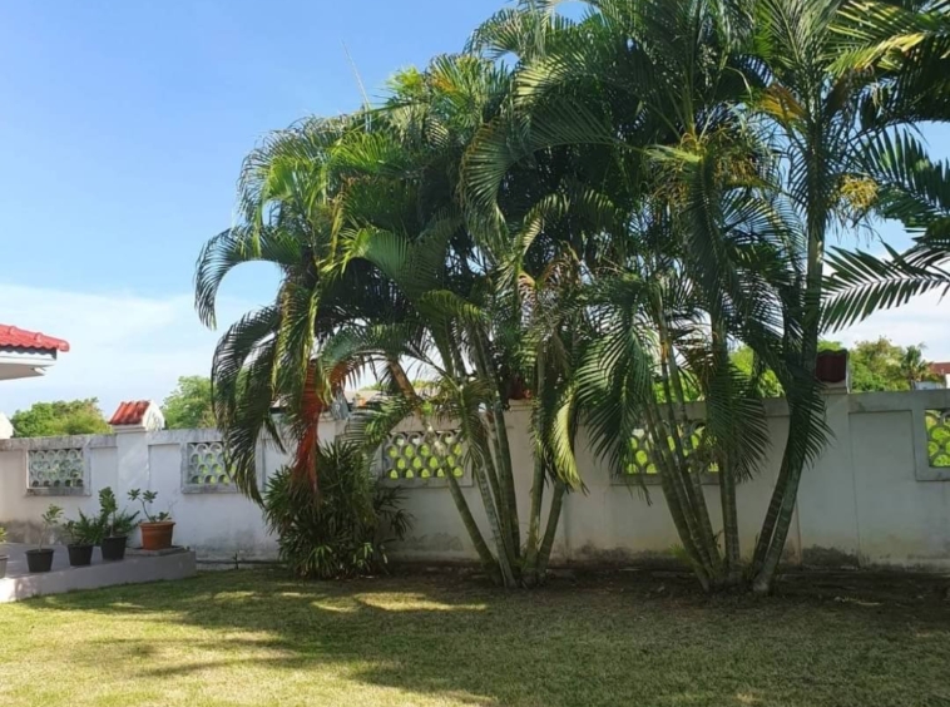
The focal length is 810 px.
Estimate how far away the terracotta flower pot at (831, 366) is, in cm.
709.4
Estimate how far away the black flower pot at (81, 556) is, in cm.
825.8
